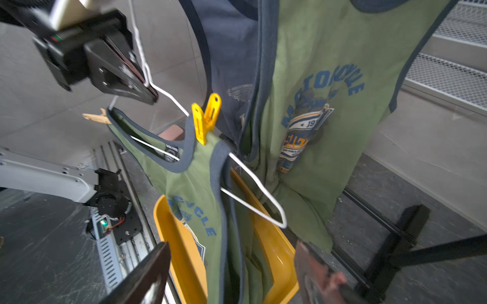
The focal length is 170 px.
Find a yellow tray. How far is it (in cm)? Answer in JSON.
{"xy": [188, 271], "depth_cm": 42.5}
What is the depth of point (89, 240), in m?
0.485
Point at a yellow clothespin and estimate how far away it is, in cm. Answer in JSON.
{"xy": [205, 121], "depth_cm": 17.2}
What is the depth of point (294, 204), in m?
0.471
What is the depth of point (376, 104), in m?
0.337
